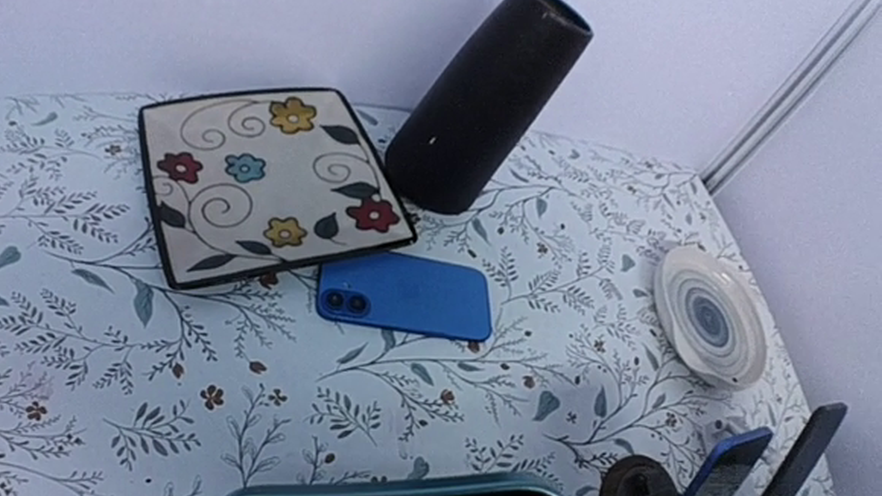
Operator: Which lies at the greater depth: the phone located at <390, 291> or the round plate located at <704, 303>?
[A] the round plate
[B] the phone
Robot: A
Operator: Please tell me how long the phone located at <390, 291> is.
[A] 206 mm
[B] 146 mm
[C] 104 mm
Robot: B
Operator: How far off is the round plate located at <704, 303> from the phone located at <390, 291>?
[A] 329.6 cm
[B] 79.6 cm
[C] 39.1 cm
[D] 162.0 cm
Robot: C
